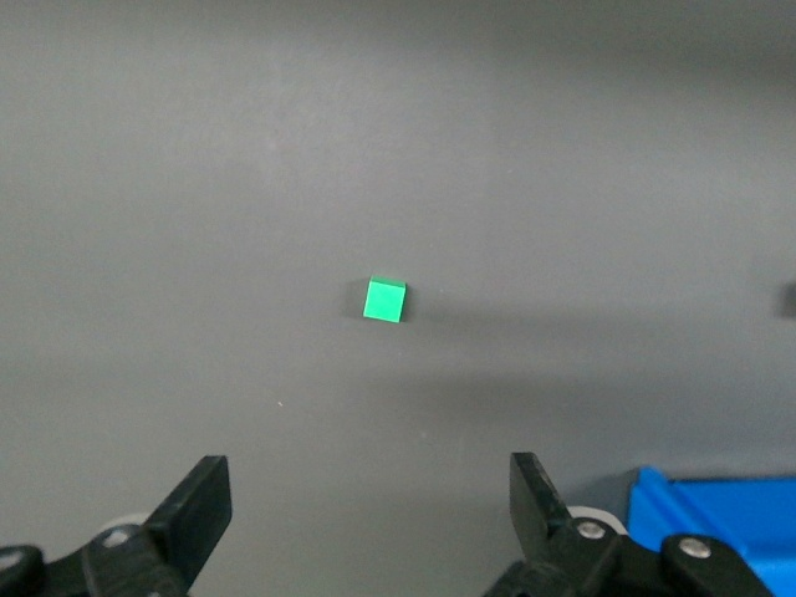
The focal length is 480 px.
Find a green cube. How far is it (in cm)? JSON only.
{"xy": [386, 292], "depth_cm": 47.3}
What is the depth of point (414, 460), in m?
0.535
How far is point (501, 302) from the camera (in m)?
0.501
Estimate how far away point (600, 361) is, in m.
0.515
